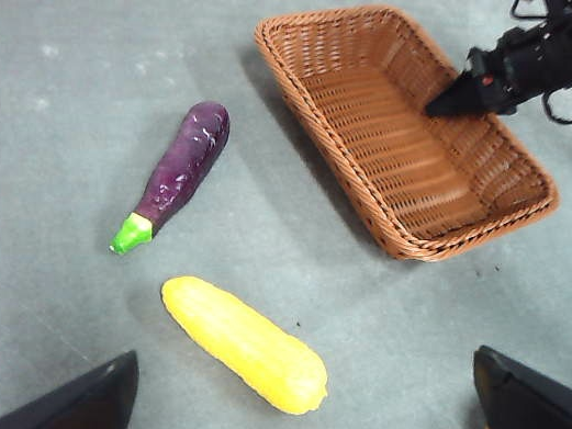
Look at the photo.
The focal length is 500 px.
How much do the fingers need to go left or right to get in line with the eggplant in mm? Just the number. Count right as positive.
-102

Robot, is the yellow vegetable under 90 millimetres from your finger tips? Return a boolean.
False

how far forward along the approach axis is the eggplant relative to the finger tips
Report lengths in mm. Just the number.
279

